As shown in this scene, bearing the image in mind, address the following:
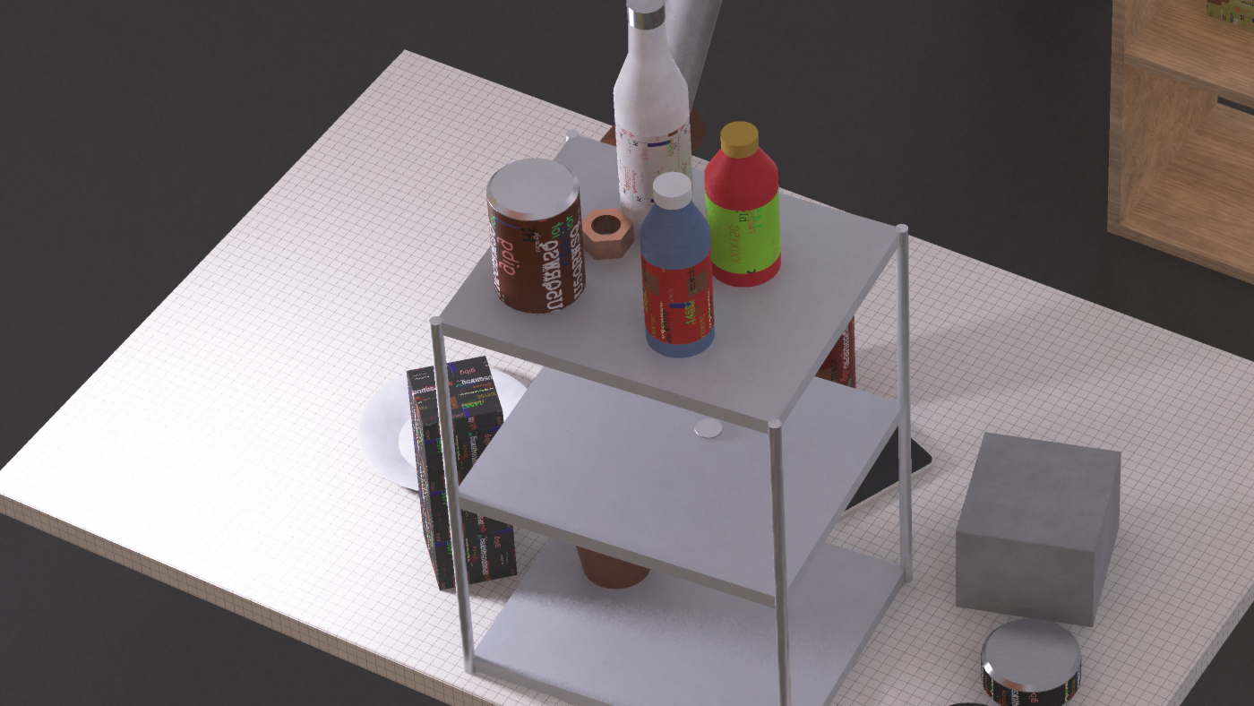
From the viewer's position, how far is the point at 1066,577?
439.5 cm

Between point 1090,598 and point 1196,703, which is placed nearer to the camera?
point 1090,598

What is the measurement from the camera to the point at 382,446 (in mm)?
4617

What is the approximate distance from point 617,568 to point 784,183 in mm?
1672

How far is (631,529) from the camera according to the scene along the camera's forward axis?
424.4cm

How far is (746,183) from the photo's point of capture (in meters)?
4.09

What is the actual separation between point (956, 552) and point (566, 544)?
35.1 cm

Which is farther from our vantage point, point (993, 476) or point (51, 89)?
point (51, 89)

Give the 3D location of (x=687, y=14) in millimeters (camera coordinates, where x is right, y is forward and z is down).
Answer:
(54, 4594, -302)

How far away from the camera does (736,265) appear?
4141mm

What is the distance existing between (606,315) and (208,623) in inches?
60.83

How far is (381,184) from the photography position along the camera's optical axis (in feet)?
16.04

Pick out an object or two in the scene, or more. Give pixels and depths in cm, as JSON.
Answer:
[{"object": "can", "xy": [536, 236], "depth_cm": 408.0}, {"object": "bottle", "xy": [649, 112], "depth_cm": 410.4}]

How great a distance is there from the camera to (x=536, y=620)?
4.45m

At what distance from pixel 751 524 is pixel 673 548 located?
2.72 inches

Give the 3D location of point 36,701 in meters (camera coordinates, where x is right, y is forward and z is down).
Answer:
(-0.632, 5.514, 0.374)

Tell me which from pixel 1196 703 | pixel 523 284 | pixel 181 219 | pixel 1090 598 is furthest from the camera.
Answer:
pixel 181 219

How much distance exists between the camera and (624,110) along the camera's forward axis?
13.494ft
